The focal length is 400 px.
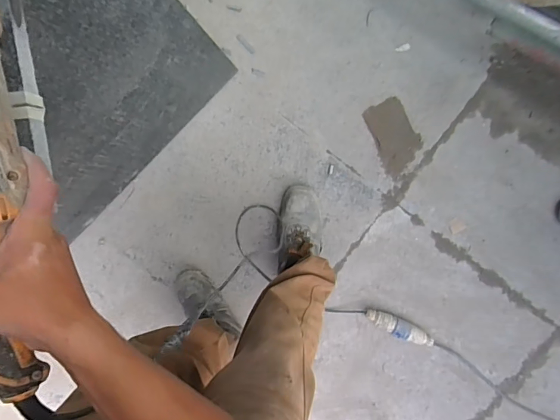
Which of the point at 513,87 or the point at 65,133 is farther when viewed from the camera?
the point at 513,87

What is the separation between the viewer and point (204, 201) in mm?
1127

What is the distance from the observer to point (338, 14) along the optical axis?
1.032 meters

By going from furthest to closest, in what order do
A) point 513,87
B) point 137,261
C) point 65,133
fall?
point 137,261, point 513,87, point 65,133

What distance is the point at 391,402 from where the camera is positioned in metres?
1.130

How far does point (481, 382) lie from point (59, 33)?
4.158 ft

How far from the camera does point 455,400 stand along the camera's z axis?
1108 mm

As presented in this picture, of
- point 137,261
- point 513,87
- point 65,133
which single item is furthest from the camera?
point 137,261

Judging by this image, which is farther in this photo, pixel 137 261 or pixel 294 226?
pixel 137 261

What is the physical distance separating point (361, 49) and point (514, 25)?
13.92 inches

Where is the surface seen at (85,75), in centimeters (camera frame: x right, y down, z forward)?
(-33.1, -22.9, 68.3)

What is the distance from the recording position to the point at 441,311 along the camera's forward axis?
1102 millimetres

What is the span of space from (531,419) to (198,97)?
1.261m

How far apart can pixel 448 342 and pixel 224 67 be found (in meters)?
0.964

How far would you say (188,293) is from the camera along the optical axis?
1084 millimetres

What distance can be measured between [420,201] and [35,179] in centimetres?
95.8

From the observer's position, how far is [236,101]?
1082 mm

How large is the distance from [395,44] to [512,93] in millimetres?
339

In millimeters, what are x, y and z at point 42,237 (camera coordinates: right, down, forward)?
(-175, 20, 299)

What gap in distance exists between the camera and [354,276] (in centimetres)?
111.6

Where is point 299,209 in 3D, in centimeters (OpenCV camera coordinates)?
(5.1, -0.2, 103.6)

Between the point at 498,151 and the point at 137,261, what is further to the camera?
the point at 137,261

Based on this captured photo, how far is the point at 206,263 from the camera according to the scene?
1144 mm
